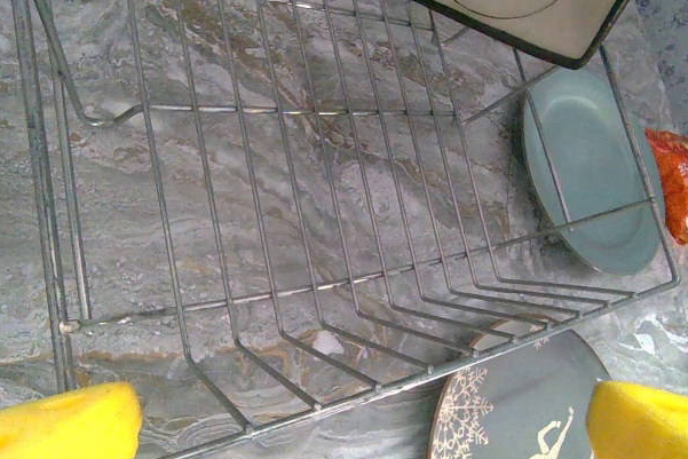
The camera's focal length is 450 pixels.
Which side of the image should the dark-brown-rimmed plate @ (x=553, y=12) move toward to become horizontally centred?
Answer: Left
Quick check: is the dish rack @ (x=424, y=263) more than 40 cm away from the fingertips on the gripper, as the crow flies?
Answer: No
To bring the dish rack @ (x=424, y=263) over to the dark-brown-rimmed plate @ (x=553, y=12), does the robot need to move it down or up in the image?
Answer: Up
